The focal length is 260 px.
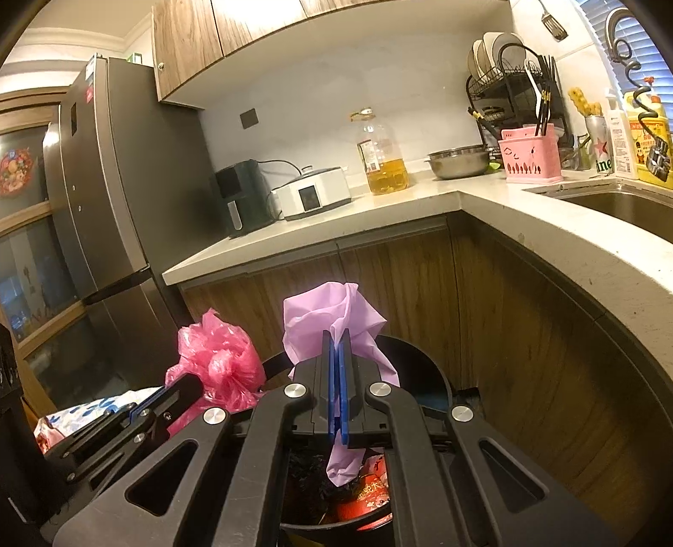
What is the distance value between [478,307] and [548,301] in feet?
1.316

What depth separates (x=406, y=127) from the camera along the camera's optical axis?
1019 mm

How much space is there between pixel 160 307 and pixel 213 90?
100.7cm

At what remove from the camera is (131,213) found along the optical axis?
0.691m

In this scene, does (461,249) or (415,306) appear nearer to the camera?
(461,249)

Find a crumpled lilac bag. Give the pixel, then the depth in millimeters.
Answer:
(328, 324), 121 millimeters

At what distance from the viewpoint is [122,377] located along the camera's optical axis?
0.995 meters

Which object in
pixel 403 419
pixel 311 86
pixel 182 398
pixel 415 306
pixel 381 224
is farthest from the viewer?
pixel 311 86

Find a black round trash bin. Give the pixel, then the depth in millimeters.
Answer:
(434, 380), 211 millimeters

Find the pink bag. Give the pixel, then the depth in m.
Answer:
(218, 358), 0.148 m

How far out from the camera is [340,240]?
0.686 meters

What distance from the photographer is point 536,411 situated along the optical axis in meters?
0.306

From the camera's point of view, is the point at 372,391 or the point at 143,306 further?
the point at 143,306

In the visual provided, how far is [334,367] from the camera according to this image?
0.098 meters

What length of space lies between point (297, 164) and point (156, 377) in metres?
1.172

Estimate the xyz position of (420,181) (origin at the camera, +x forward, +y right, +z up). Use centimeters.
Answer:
(100.8, 35.1, 38.2)

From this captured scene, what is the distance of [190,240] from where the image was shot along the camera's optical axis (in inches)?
38.73

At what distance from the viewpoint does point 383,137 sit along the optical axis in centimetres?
86.7

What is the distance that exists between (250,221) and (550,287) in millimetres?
1013

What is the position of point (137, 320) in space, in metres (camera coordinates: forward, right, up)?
(0.770, -0.749, -0.176)

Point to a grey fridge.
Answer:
[107,210]
